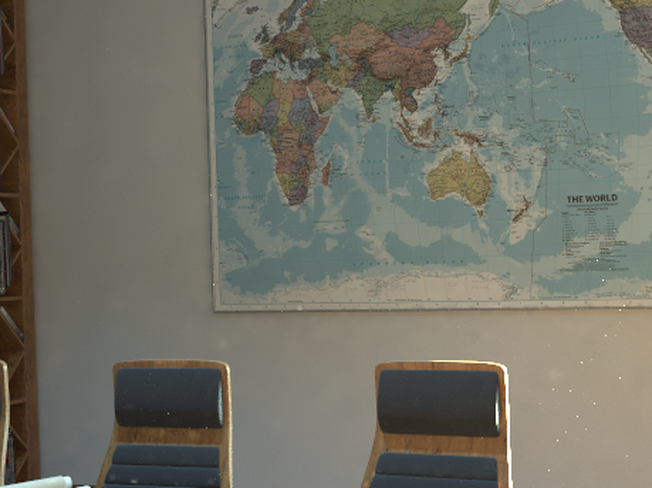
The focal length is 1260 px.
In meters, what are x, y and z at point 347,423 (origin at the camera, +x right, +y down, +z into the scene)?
(0.12, 0.98, 6.83)

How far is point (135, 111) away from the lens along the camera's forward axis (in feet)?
24.2

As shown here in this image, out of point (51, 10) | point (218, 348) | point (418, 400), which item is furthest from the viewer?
point (51, 10)

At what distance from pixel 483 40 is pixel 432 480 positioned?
11.4 ft

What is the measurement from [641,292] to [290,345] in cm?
195

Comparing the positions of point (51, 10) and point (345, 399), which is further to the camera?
point (51, 10)

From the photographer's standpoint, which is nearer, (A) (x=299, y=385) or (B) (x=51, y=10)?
(A) (x=299, y=385)

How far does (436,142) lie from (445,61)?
423mm

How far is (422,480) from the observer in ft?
11.5

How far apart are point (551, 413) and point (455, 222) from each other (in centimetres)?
110

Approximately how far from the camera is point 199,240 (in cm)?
720

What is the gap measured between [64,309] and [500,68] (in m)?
3.01

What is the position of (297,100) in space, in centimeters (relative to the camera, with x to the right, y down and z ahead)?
(-16, -79, 693)

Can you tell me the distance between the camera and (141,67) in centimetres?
736

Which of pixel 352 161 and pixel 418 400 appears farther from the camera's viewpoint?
pixel 352 161

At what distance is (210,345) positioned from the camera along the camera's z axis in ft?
23.5

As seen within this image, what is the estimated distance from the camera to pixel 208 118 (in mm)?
7145

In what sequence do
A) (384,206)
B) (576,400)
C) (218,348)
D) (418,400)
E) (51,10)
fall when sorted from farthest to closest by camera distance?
(51,10) → (218,348) → (384,206) → (576,400) → (418,400)

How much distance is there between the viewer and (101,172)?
24.5ft

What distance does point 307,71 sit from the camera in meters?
6.90

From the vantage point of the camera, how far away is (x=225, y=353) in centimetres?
714

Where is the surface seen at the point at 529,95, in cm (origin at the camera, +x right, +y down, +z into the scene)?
(103, -75, 639)

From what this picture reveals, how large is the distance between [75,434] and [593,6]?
3890mm
